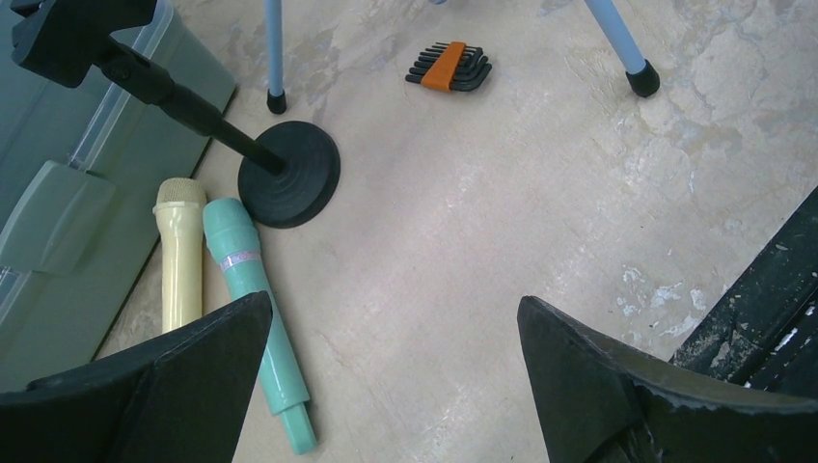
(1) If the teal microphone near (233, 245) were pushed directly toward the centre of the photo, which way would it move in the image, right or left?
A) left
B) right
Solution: B
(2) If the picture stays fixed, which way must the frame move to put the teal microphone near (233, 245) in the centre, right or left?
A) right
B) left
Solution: B
